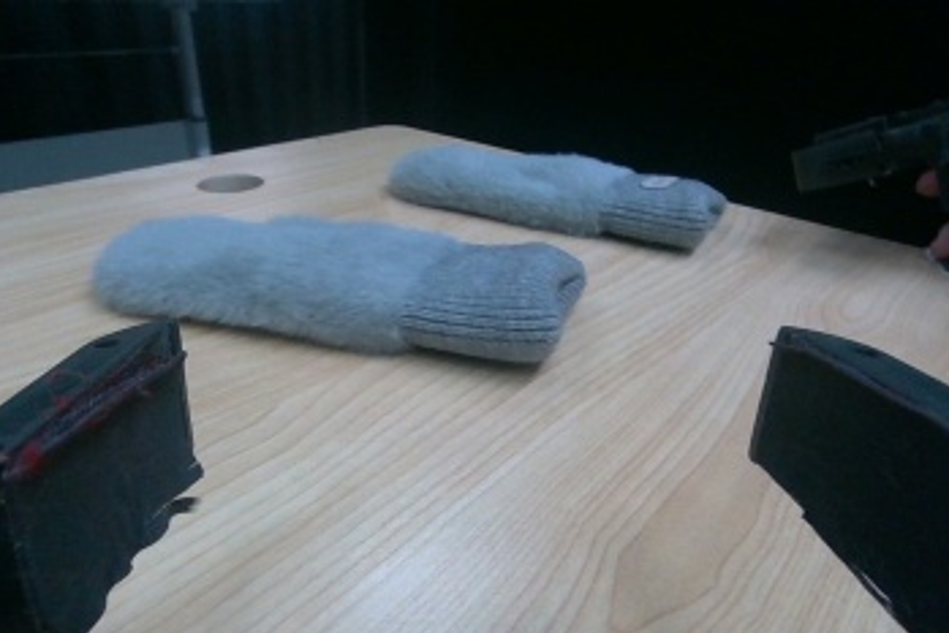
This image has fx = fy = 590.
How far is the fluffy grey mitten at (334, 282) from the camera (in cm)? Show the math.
Physical size ≈ 21.0 cm
Opposite edges: (104, 252), (568, 313)
Apparent size = √((568 − 104)² + (313 − 252)²) = 468 px
Depth = focal length × physical size ÷ apparent size = 590 × 21.0 ÷ 468 = 26.5 cm
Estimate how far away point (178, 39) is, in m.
0.884
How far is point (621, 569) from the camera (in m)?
0.157
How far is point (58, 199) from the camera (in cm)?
41.1
